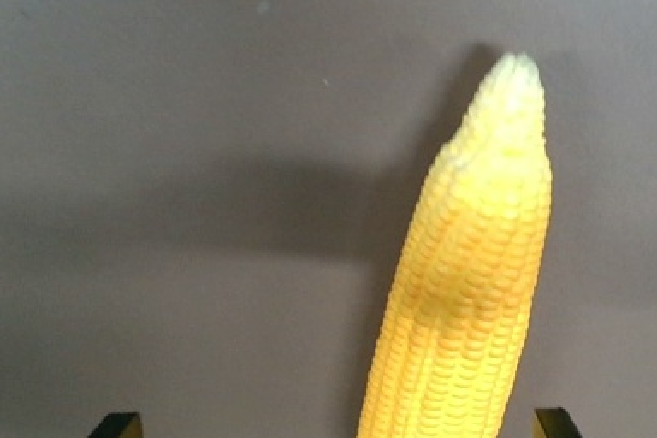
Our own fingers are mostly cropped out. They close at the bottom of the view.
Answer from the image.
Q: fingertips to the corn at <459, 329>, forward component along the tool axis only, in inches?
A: 1.5
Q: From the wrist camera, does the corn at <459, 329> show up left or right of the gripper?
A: right
